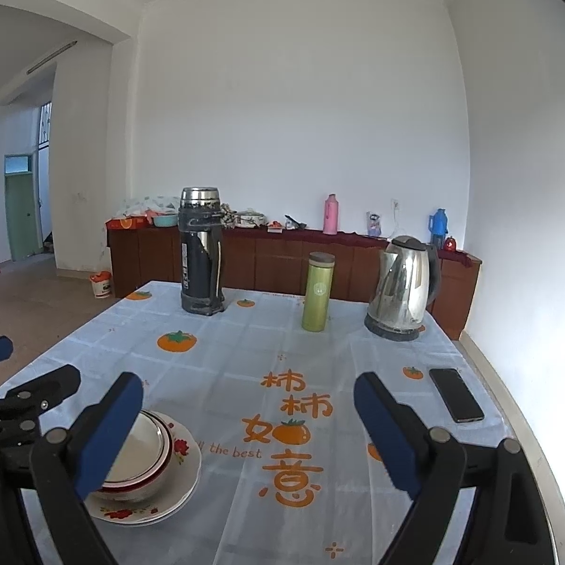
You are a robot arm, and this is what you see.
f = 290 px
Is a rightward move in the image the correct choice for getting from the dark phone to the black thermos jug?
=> no
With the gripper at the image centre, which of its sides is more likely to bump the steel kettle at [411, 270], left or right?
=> right
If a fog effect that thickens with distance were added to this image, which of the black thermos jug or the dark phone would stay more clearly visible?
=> the dark phone
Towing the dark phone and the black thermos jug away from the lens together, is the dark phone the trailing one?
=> yes
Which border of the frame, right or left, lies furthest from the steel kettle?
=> left
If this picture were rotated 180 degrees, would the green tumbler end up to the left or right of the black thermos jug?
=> left
